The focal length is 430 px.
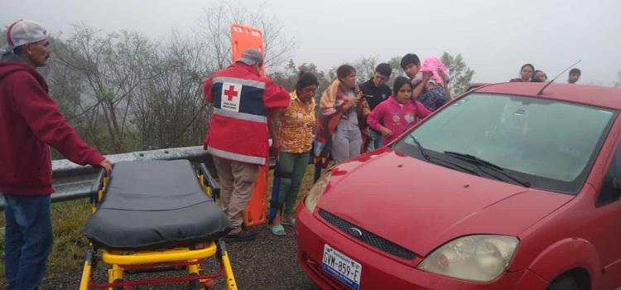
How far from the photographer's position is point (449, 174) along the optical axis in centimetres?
282

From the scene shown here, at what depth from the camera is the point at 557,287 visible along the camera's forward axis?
2.29 m

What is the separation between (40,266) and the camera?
2.63 meters

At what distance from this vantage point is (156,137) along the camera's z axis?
292 inches

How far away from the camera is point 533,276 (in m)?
2.13

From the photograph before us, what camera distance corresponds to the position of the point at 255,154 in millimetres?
3822

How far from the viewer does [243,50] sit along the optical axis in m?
4.38

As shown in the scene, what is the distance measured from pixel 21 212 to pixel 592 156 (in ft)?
11.4

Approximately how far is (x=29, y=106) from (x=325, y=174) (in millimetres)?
1980

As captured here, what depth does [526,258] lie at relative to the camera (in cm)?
212

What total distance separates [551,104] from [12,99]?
3548 millimetres

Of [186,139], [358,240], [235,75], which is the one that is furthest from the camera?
[186,139]

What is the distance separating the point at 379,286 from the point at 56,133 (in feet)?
6.44

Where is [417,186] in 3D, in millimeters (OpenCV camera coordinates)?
(672, 262, 2688)

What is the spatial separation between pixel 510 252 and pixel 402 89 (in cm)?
267

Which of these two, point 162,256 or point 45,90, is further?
point 45,90

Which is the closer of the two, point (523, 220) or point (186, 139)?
point (523, 220)

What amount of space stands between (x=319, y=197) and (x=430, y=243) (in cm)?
93

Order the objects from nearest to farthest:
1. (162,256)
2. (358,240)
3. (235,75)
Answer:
(162,256)
(358,240)
(235,75)

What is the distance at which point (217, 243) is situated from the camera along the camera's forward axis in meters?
2.41

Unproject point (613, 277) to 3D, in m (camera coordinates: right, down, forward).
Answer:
(1.88, 0.82, 2.67)

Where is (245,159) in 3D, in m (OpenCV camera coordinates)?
(-0.58, 0.13, 3.81)

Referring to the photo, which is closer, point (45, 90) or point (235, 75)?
point (45, 90)
